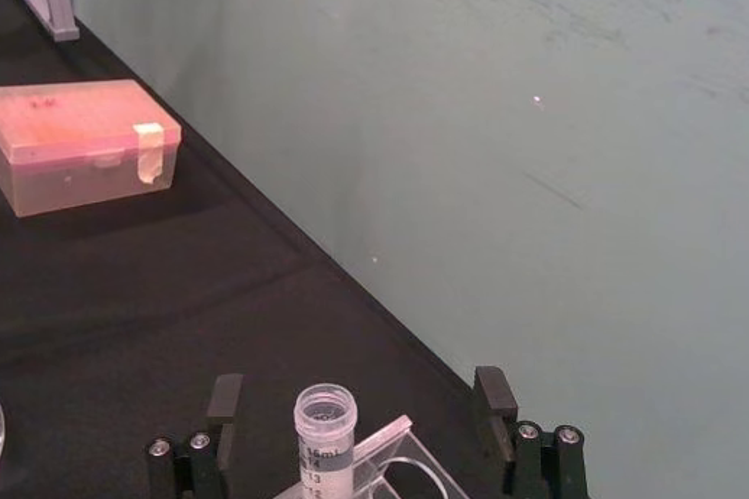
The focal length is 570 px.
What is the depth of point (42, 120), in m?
0.380
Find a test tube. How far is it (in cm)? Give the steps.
Position in the image: (326, 407)
Endpoints: (300, 449), (353, 444)
Size in pixels = √((353 - 300)² + (449 - 444)²) = 53 px
Actual size ≈ 1.6 cm
Distance from the camera = focal length × actual size / size in pixels = 570 × 1.6 / 53 = 17.2 cm
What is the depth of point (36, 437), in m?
0.264
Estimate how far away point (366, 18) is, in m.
0.806
